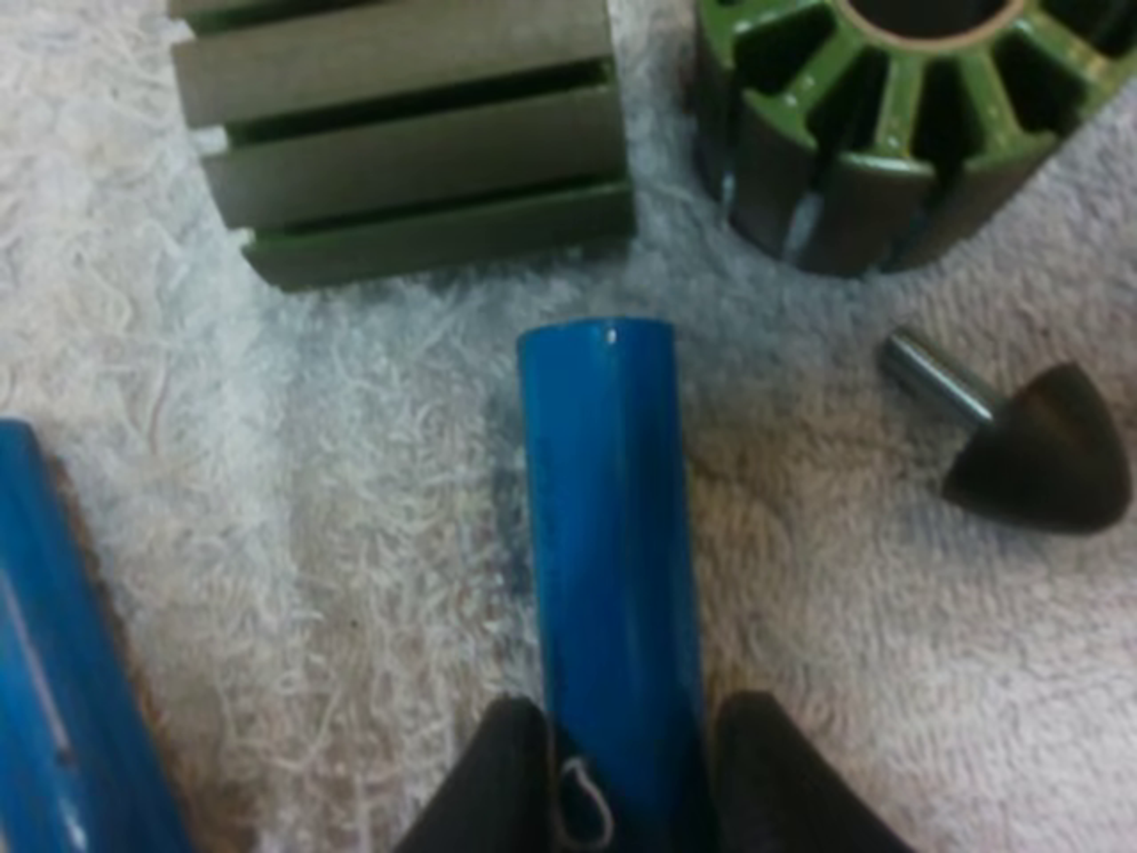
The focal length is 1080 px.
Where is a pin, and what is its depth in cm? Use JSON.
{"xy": [1031, 446], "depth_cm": 11.4}
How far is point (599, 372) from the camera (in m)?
0.10
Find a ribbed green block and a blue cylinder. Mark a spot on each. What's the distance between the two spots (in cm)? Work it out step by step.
Ribbed green block: at (411, 134), depth ≈ 10.3 cm
Blue cylinder: at (603, 535), depth ≈ 9.7 cm
Offset in the image plane ≈ 4.2 cm
Depth offset = 10.3 − 9.7 = 0.6 cm
Straight-line distance = √(offset in the image plane² + depth offset²) = √(4.2² + 0.6²) = 4.2 cm
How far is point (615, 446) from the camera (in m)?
0.10
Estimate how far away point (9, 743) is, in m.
0.12
